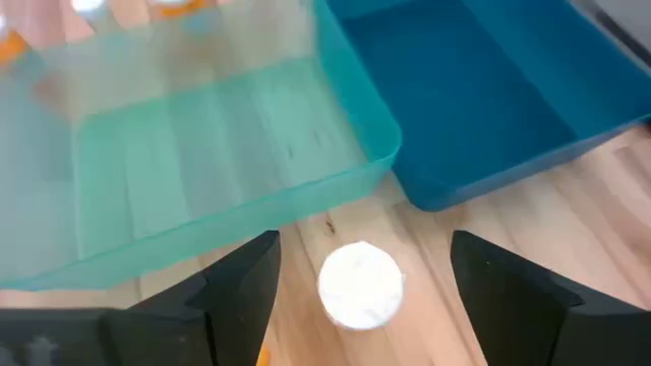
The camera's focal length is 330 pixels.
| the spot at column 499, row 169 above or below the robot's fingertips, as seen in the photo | above |
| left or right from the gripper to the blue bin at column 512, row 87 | right |
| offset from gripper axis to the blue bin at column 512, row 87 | 171 mm to the right, 31 mm up |
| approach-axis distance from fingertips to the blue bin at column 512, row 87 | 240 mm |
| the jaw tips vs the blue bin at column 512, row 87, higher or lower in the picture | lower |
